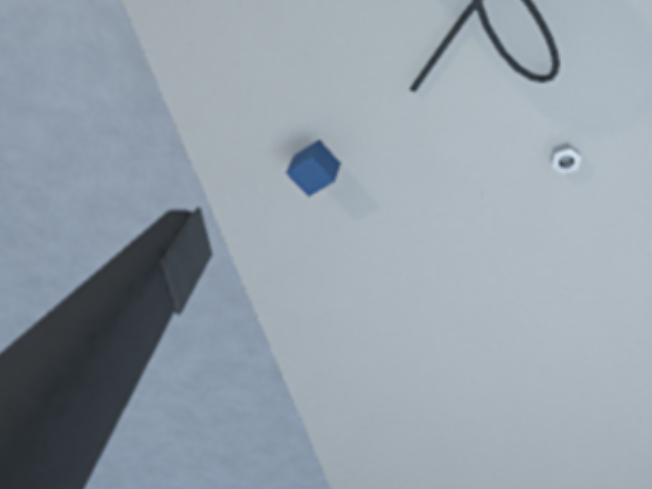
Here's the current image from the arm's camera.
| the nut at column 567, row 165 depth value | 0.378 meters |
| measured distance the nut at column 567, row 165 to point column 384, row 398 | 0.332 meters |
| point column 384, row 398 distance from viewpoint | 0.607 meters |
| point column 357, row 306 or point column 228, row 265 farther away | Point column 228, row 265 |
